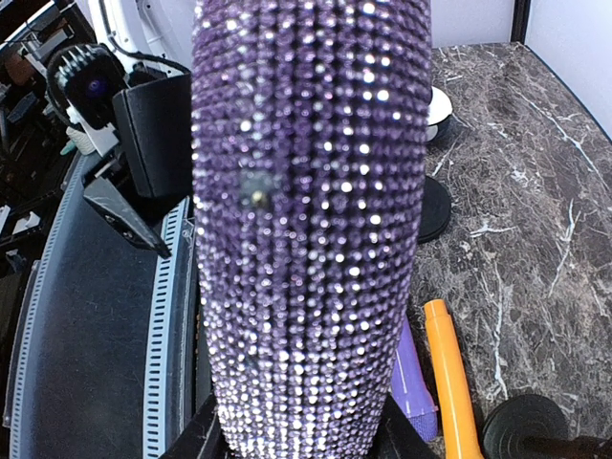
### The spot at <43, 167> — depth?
251.3 cm.

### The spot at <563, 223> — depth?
36.0 cm.

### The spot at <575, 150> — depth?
40.9 cm.

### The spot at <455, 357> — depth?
30.3 cm.

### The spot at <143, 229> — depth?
18.0 cm.

